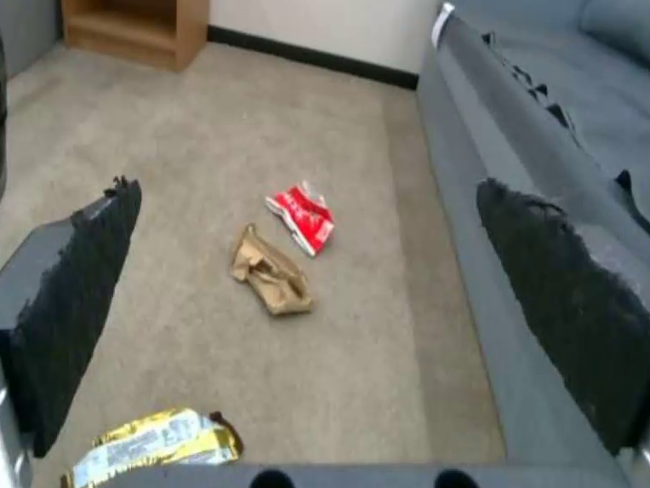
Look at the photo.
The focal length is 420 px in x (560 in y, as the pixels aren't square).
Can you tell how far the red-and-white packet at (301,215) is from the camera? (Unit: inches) approx. 34.3 in
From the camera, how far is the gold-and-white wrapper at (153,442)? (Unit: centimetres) approx. 50.6 cm
